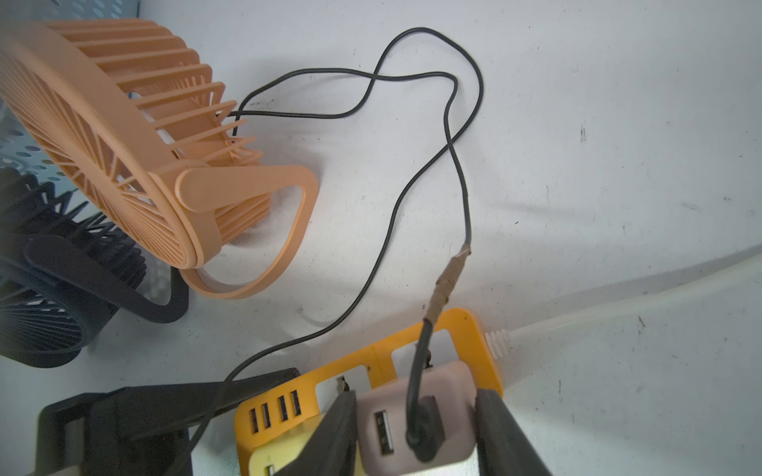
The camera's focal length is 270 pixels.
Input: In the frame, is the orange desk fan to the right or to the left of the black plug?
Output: Left.
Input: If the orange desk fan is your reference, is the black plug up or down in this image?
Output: Down.
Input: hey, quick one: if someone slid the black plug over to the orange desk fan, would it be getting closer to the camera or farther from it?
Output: Farther.
